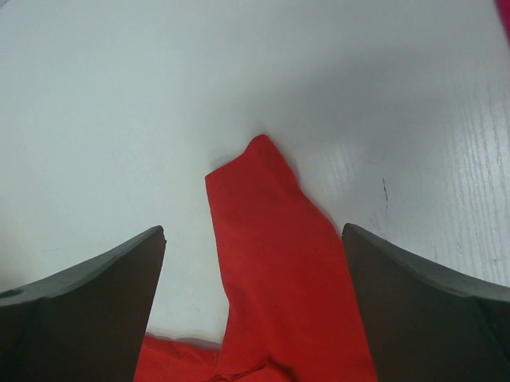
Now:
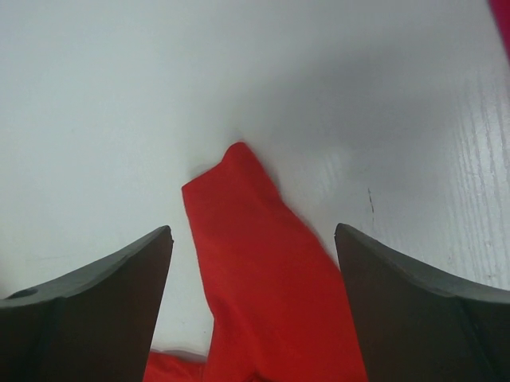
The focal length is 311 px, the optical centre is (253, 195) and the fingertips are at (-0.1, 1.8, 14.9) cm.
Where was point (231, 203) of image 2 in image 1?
[252, 193]
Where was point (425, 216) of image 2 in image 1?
[436, 204]
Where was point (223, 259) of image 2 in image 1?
[242, 246]
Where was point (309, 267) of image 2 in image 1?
[325, 254]
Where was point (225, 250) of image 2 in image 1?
[244, 237]
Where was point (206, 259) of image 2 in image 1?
[225, 246]
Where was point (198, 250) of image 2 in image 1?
[217, 238]
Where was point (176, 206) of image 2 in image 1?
[198, 195]
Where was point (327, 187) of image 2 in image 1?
[343, 177]
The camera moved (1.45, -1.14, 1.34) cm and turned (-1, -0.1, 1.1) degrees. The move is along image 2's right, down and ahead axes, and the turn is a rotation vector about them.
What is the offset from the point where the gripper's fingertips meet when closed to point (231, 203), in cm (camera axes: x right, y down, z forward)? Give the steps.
In image 1: (252, 193)
Lens distortion: small
Corrected for the turn = (252, 193) rotated by (1, 0.1, -1.1) degrees = (252, 188)
Disparity in x = 252 - 231 = 21 px
Pixels from centre = 252 - 253 = -1 px
Depth = (focal length × move right - pixels from centre × move ahead) / disparity = (311 × 1.45 - (-1) × 1.34) / 21 = (450.95 - (-1.34)) / 21 = 452.29 / 21 = 21.5 cm
Right of the camera = (x - centre x) × depth / focal length = (231 - 253) × 21.5 / 311 = -1.5 cm
Down from the camera = (y - centre y) × depth / focal length = (203 - 195) × 21.5 / 311 = 0.6 cm
Offset = (right, down, depth) - fingertips = (-1.5, 0.6, 21.5) - (-0.1, 1.8, 14.9) = (-1.4, -1.2, 6.6) cm
Is that point where the fingertips would close? no
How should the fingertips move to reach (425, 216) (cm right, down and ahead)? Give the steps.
In image 1: (436, 204)
Lens distortion: small
Corrected for the turn = (436, 204) rotated by (1, 0.1, -1.1) degrees = (437, 195)
Disparity in y = 195 - 216 = -21 px
Pixels from centre = 195 - 195 = 0 px
Depth = (focal length × move down - pixels from centre × move ahead) / disparity = (311 × (-1.14) - 0 × 1.34) / (-21) = (-354.54 - 0) / (-21) = -354.54 / (-21) = 16.9 cm
Right of the camera ≈ 9.5 cm
Down from the camera ≈ 1.2 cm
Offset = (right, down, depth) - fingertips = (9.5, 1.2, 16.9) - (-0.1, 1.8, 14.9) = (9.6, -0.6, 2.0) cm
Is that point where the fingertips would close? no
